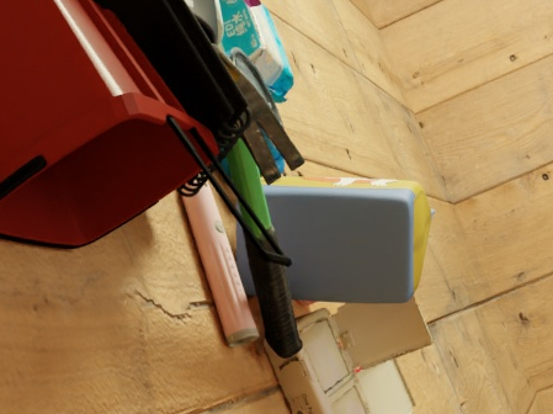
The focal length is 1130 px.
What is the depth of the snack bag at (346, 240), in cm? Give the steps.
Edges: (271, 222), (430, 222)
True span parallel to the image plane: about 14.8 cm
Apparent span = 430 - 271 = 159 px
Depth = focal length * true span / apparent span = 1130 * 14.8 / 159 = 105.2 cm
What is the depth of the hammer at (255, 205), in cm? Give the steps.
Edges: (253, 68), (267, 346)
True span parallel to the image plane: about 20.9 cm
Apparent span = sqrt((267 - 253)^2 + (346 - 68)^2) = 278 px
Depth = focal length * true span / apparent span = 1130 * 20.9 / 278 = 85.0 cm
